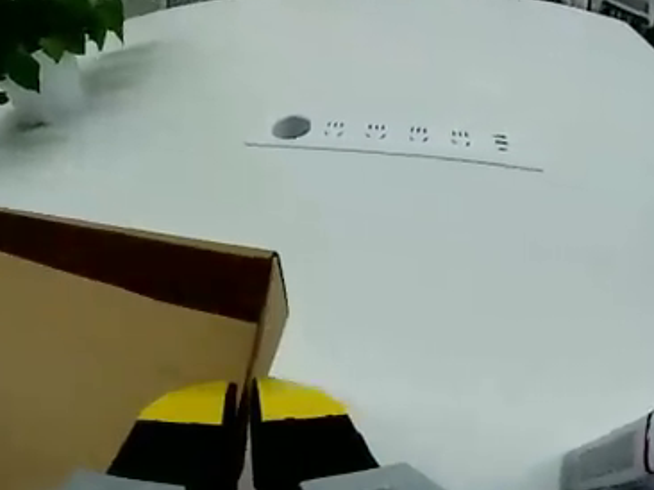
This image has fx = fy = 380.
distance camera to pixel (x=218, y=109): 16.3 inches
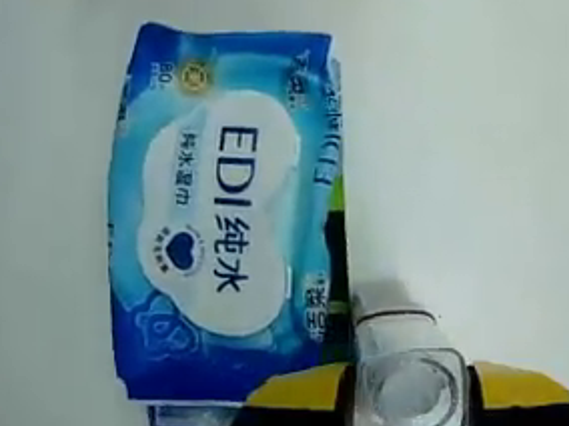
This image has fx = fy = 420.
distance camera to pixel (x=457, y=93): 8.3 inches
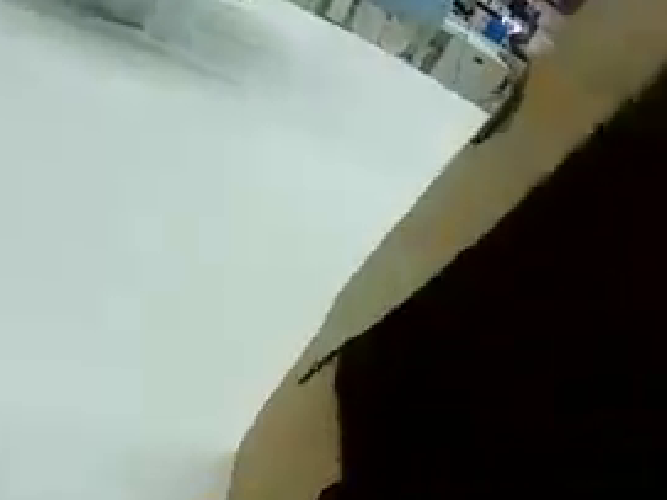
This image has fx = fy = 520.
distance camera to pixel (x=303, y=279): 11.9 inches
